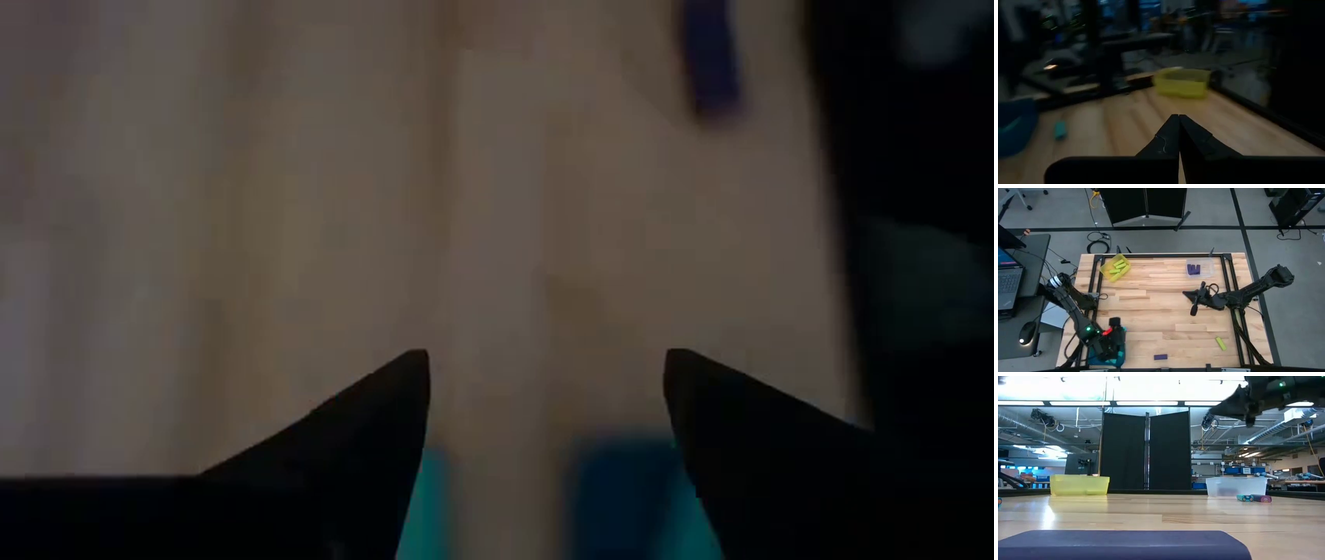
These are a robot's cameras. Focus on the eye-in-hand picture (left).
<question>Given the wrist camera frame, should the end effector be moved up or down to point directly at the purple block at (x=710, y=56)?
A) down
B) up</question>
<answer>B</answer>
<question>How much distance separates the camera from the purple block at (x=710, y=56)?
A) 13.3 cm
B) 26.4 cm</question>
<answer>B</answer>
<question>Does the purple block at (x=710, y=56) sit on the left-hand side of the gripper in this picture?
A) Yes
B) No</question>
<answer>B</answer>
